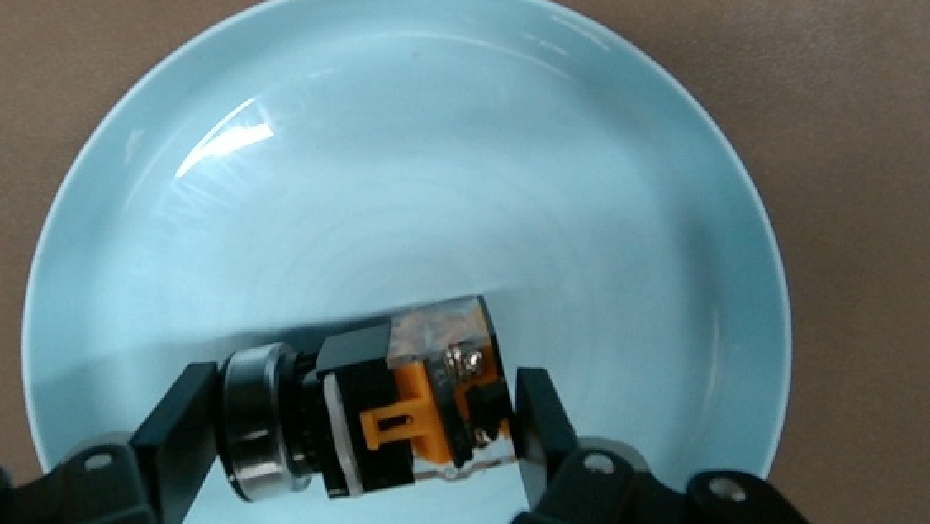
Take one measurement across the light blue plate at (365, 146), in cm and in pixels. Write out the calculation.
Physical size ≈ 17.2 cm
Edge pixels: (50, 215), (772, 238)
Apparent size = √((772 − 50)² + (238 − 215)²) = 722 px
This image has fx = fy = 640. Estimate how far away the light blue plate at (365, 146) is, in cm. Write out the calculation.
Distance from the camera = focal length × physical size ÷ apparent size = 640 × 17.2 ÷ 722 = 15.2 cm
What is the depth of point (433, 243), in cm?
16.7
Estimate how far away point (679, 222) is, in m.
0.16
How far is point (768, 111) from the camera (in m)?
0.17
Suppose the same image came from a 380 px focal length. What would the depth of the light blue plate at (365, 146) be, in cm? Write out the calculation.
Distance from the camera = focal length × physical size ÷ apparent size = 380 × 17.2 ÷ 722 = 9.1 cm
